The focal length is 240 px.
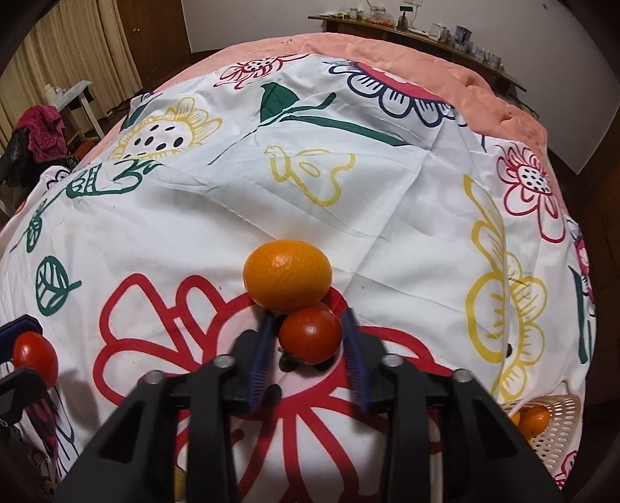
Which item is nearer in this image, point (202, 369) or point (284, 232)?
point (202, 369)

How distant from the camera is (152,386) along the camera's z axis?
0.193 feet

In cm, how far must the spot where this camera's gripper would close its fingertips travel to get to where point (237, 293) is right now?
4.4

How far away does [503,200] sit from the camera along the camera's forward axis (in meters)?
0.251

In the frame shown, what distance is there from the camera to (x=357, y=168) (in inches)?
5.99

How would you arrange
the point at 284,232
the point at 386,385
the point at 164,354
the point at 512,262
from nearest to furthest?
the point at 386,385
the point at 164,354
the point at 284,232
the point at 512,262

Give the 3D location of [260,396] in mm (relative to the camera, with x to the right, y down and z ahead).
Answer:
(-18, 52, 76)

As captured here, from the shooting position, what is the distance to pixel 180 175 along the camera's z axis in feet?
0.478

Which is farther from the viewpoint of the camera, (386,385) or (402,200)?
(402,200)

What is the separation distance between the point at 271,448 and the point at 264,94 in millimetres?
396

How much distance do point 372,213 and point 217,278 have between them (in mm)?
101

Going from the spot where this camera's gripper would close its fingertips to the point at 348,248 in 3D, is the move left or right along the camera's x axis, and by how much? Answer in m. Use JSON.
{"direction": "right", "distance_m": 0.022}

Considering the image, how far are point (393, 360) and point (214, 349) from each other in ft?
0.289

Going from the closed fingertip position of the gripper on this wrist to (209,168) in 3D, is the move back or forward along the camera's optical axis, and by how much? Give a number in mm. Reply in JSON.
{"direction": "forward", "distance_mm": 21}

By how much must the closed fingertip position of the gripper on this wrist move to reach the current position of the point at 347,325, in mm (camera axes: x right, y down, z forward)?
(17, -4, -22)

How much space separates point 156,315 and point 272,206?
0.310 feet

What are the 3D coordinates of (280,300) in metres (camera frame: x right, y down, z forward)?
(-0.013, 0.021, 0.110)

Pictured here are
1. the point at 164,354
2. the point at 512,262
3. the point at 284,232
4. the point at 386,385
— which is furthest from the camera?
the point at 512,262

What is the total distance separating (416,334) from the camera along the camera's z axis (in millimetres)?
109

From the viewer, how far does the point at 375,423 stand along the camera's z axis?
8.9 centimetres

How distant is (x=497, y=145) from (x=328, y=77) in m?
0.299

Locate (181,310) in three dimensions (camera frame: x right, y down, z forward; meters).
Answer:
(-0.071, 0.031, 0.118)

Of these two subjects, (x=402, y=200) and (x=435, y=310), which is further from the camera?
(x=402, y=200)

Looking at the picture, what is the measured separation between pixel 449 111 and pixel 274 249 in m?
0.318

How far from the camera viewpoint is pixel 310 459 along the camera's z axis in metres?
0.080

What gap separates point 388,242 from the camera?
13.5cm

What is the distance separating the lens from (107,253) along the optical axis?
116 millimetres
